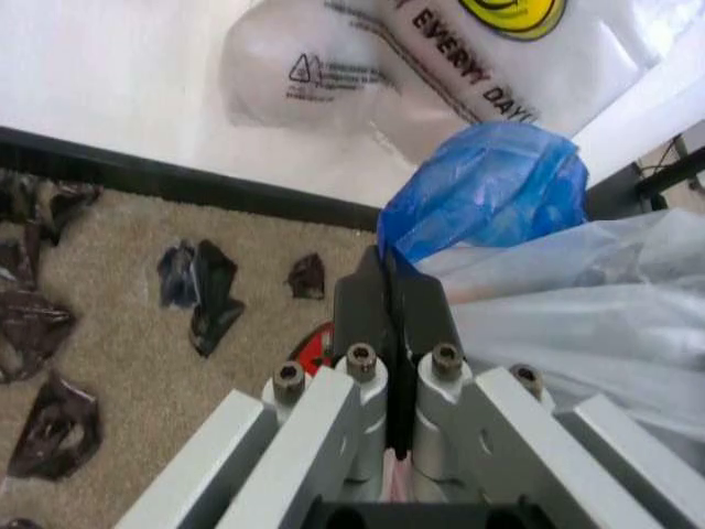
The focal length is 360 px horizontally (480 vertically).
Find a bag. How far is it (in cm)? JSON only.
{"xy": [412, 71], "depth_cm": 30.9}
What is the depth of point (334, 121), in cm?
33.2
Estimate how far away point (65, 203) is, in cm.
37.4
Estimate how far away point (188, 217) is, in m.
0.445
